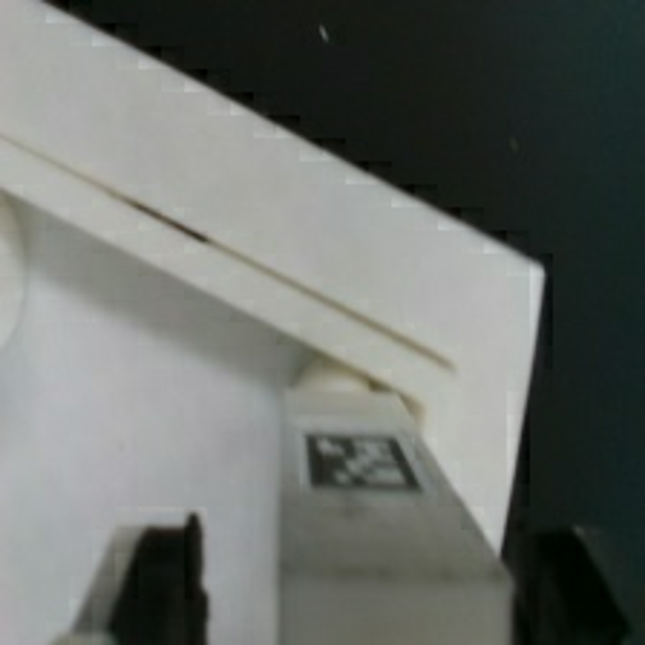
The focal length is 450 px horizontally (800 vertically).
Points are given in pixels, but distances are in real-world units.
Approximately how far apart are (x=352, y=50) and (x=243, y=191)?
0.05m

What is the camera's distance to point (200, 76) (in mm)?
141

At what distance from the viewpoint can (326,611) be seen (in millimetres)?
62

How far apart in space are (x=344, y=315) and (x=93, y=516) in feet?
0.29

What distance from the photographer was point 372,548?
0.07 meters

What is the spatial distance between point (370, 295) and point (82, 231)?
0.09m

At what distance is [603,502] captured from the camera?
0.518 feet

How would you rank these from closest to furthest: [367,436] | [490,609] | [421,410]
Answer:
[490,609]
[367,436]
[421,410]

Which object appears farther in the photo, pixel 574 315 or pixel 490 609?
pixel 574 315

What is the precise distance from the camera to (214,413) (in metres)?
0.14

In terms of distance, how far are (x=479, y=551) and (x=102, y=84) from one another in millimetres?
103

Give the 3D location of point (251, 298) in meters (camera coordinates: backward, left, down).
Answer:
(-0.117, 0.019, -0.003)

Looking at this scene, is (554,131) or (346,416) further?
(554,131)

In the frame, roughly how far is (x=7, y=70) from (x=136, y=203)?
0.04m

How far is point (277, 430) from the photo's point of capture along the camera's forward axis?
0.15 meters

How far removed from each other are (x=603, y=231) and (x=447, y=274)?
0.225ft

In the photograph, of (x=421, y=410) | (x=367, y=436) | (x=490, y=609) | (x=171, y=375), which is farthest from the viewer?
(x=171, y=375)

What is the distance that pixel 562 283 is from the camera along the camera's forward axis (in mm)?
152

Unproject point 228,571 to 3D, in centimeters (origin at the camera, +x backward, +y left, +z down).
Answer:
(-14.8, 3.2, 4.7)

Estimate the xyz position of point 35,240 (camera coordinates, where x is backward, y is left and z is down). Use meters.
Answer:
(-0.138, 0.088, -0.013)

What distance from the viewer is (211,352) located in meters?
0.14

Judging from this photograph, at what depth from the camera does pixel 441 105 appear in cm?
14.6

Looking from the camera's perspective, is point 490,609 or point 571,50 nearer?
point 490,609
